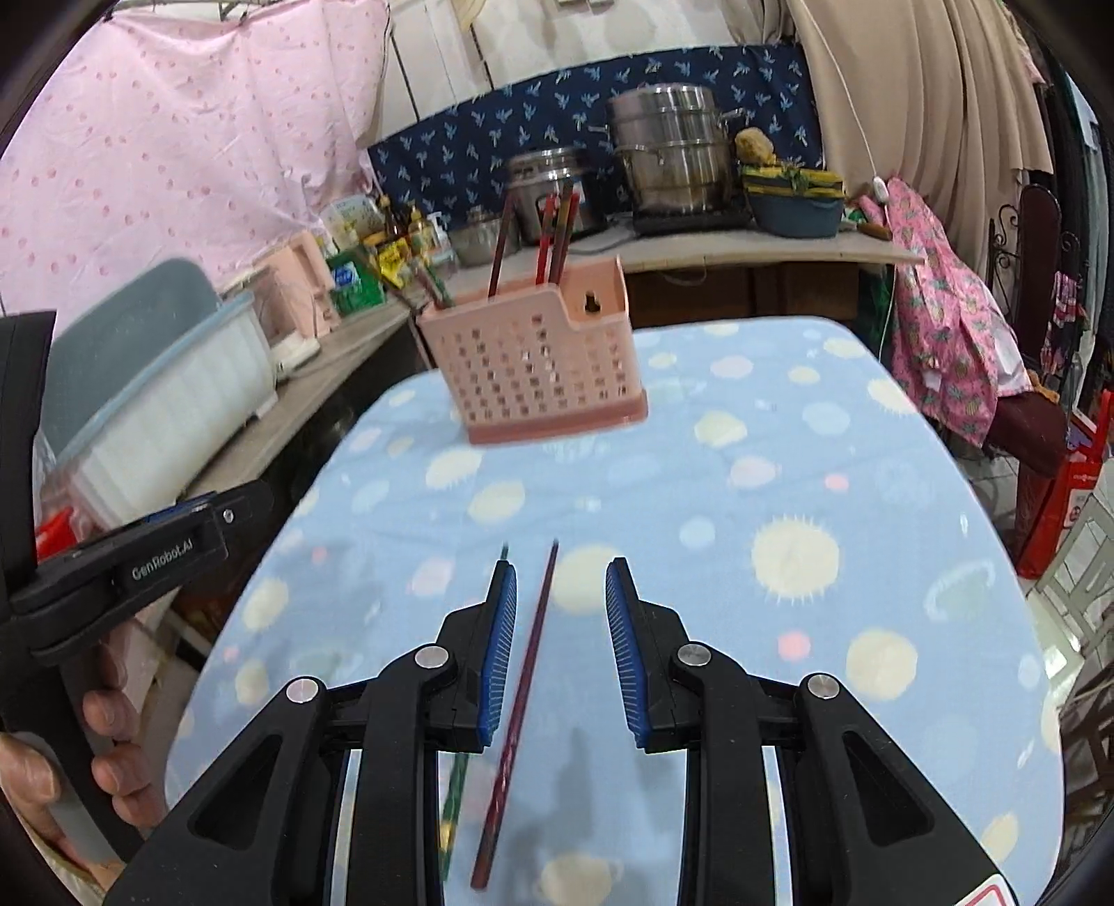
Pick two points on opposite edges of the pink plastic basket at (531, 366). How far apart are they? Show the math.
True size ≈ 15.5 cm
Opposite edges: (516, 280), (550, 436)
Apparent size = √((550 - 516)² + (436 - 280)²) = 160 px
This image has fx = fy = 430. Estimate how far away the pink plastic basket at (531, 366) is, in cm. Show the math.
Depth = focal length × true size / apparent size = 430 × 15.5 / 160 = 41.7 cm
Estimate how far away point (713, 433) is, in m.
0.360
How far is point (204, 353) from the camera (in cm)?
41.5
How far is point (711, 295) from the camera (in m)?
0.838
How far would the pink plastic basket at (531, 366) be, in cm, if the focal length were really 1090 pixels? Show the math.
Depth = focal length × true size / apparent size = 1090 × 15.5 / 160 = 105.6 cm
